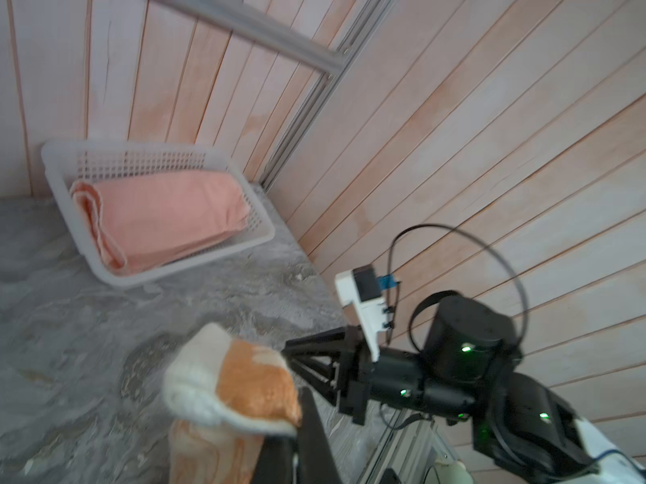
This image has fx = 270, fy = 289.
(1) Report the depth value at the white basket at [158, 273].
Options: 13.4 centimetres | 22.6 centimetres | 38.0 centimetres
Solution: 38.0 centimetres
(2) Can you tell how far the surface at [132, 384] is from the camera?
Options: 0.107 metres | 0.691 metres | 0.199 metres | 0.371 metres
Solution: 0.371 metres
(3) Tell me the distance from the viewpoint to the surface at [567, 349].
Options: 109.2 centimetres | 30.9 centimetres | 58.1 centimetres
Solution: 58.1 centimetres
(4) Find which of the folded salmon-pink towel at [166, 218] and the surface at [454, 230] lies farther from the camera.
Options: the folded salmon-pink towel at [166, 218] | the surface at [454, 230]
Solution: the surface at [454, 230]
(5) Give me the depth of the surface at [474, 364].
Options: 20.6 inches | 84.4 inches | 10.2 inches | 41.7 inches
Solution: 10.2 inches
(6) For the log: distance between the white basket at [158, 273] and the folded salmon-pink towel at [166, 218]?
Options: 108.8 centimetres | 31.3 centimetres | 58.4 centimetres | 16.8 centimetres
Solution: 16.8 centimetres
